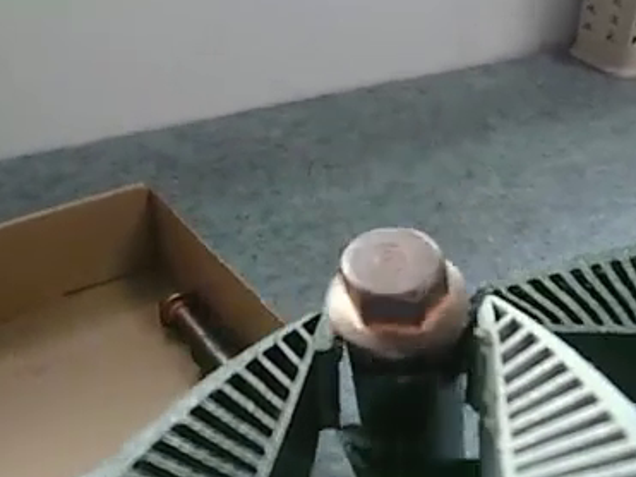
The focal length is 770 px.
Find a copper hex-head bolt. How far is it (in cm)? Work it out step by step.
Location: (398, 301)
Edges: (328, 293), (465, 293)
Size in pixels = 465 - 328 = 137 px
Real size ≈ 2.2 cm
Depth = focal length · real size / size in pixels = 770 · 2.2 / 137 = 12.4 cm
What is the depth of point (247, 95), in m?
0.56
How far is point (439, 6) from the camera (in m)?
0.61
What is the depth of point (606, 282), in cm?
14.0
